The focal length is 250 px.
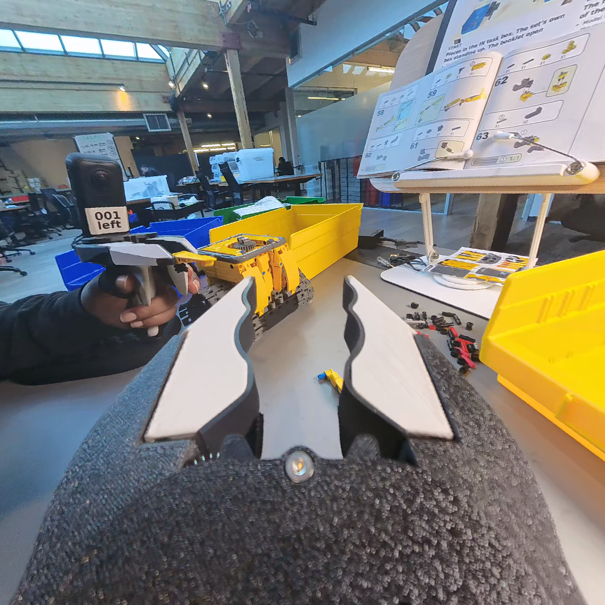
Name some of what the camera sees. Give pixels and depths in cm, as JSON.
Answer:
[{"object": "sticker sheet", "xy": [475, 265], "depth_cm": 44.4}, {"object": "stand", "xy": [492, 178], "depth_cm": 28.6}, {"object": "yellow tracked model", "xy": [262, 271], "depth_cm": 30.1}]

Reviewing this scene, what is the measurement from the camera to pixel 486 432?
0.202ft

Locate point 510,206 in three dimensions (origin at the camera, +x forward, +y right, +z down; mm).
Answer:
(1680, 1377, -637)

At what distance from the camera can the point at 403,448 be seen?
0.06 m

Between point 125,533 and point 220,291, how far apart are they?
0.909 ft

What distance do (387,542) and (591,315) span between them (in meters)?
0.32

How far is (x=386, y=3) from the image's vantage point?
3405mm

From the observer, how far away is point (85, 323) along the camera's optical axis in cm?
29.6

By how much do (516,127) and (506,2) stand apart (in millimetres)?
154

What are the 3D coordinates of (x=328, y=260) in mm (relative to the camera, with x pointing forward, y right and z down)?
(526, 55, -88)

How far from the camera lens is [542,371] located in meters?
0.17

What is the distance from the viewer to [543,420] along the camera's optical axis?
0.20m

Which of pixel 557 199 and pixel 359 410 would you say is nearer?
pixel 359 410

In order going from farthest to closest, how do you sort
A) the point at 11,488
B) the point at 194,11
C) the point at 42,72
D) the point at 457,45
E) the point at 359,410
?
the point at 42,72 > the point at 194,11 > the point at 457,45 > the point at 11,488 > the point at 359,410

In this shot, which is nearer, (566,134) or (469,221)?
(566,134)

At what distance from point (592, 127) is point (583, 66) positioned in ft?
0.21

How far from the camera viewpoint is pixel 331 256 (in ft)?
1.75

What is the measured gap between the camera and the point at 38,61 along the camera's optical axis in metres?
4.84
